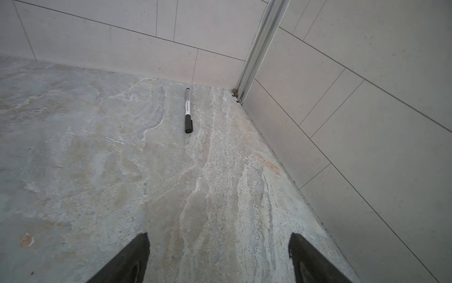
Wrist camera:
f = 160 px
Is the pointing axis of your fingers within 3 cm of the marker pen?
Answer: no
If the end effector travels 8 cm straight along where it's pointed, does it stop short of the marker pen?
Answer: yes
